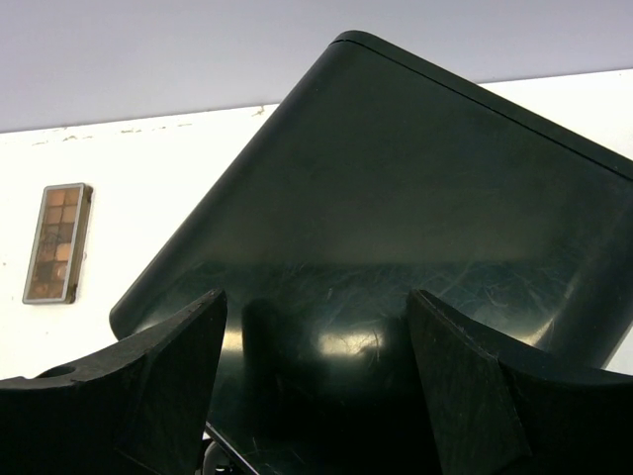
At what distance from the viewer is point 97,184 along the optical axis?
42.2cm

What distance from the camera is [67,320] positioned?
0.384 m

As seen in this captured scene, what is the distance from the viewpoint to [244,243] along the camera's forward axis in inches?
6.89

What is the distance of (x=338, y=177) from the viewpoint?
0.176 metres

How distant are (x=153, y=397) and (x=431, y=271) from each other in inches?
4.34

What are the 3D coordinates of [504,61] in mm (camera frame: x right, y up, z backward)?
(166, 162, -349)

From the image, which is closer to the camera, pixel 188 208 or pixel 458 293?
pixel 458 293

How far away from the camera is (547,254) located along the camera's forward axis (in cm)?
15.1

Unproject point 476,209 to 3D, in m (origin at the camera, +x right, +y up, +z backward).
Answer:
(0.064, 0.013, -0.160)

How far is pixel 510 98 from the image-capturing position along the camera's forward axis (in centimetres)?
36.6

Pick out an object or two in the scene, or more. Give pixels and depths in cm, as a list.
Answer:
- scuffed black box (396,178): 17.0 cm

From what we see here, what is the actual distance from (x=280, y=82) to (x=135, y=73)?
141 millimetres

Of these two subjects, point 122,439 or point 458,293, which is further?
point 458,293

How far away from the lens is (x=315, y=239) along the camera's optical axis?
0.169 meters

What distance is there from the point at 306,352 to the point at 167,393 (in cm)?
6.9

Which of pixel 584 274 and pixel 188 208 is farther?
pixel 188 208

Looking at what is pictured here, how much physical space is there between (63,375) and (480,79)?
403 mm

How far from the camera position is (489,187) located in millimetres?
162
